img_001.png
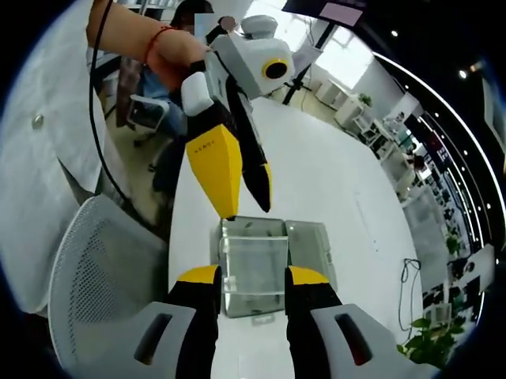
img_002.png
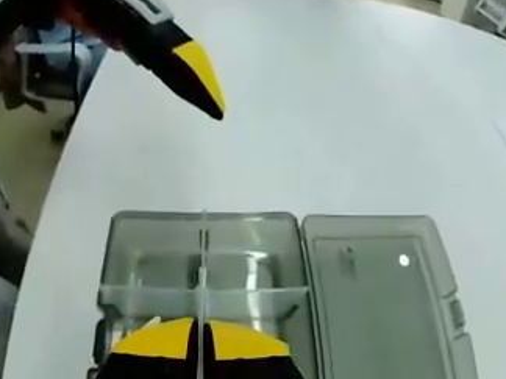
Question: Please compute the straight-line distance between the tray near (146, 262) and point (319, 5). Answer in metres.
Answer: 0.594

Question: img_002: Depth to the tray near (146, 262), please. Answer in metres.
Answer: 0.217

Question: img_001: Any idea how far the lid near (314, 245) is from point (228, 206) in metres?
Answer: 0.290

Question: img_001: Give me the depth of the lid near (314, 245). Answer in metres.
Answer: 0.316

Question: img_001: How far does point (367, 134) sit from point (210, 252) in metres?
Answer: 3.681

